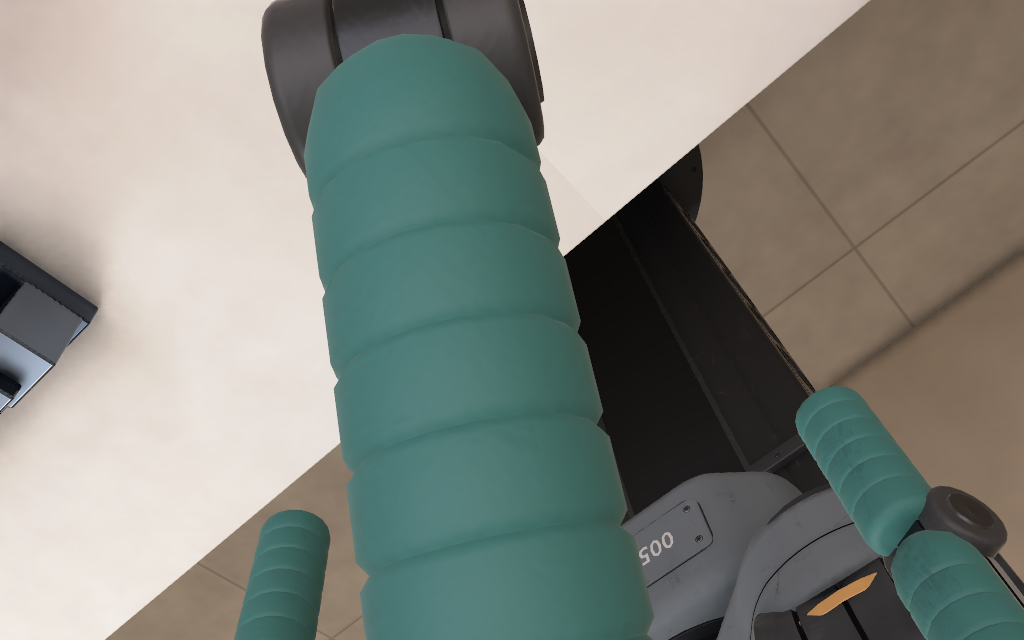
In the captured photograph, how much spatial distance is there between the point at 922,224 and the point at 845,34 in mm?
437

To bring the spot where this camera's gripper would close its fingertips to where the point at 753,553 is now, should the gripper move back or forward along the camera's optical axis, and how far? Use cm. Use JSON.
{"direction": "forward", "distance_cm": 20.6}

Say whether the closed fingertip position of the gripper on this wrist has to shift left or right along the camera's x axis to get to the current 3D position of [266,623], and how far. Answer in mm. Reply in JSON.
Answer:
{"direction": "left", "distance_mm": 51}

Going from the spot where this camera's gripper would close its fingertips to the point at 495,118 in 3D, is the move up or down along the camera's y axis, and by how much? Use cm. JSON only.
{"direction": "up", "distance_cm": 1.8}

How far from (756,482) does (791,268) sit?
124.6 centimetres

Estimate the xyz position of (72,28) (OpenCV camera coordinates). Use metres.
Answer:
(-0.241, -0.160, 0.465)

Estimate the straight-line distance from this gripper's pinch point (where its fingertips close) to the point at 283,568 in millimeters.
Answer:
70

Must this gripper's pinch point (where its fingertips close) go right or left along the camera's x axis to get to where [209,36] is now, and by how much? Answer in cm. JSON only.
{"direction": "left", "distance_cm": 17.2}

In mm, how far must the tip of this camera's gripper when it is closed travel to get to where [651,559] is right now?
354

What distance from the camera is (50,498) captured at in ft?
2.06

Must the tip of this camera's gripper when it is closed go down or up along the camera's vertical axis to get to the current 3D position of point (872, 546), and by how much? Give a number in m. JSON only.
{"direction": "down", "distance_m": 0.038}

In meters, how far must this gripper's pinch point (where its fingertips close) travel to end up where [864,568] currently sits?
0.23

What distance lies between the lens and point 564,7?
1.608ft

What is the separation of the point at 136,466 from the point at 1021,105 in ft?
5.25

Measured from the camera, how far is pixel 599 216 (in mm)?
562

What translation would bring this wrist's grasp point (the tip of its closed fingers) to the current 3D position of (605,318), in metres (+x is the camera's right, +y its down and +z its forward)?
(0.115, -0.007, 0.896)

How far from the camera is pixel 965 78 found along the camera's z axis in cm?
150.8

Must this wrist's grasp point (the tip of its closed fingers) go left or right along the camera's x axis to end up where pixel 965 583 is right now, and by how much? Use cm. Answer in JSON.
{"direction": "right", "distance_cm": 7.2}

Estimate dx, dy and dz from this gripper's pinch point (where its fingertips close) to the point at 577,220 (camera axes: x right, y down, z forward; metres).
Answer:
(0.041, -0.071, 0.386)

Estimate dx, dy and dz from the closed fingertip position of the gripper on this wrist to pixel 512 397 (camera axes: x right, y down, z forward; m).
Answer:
(-0.003, -0.001, -0.131)
